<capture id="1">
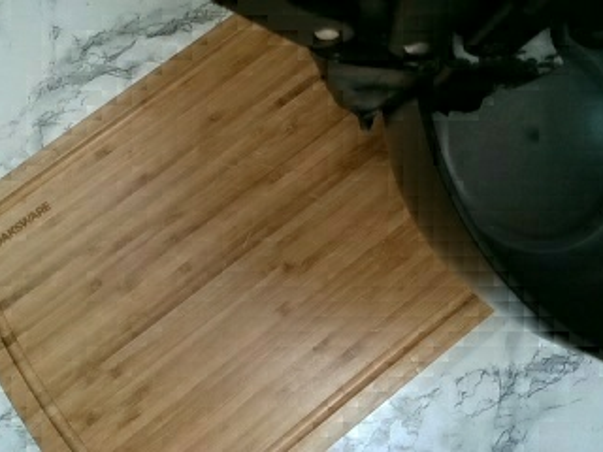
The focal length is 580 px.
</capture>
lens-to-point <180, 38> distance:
47 cm
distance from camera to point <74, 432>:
39 cm
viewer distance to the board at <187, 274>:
41 cm
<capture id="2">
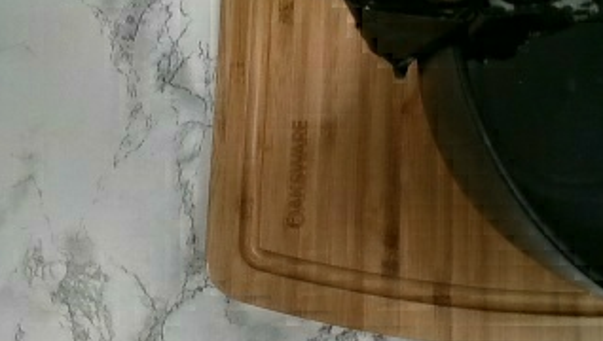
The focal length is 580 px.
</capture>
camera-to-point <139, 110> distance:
30 cm
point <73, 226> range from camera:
29 cm
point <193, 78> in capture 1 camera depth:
45 cm
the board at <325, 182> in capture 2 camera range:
26 cm
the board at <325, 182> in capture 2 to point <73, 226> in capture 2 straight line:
13 cm
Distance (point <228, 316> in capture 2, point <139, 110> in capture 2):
11 cm
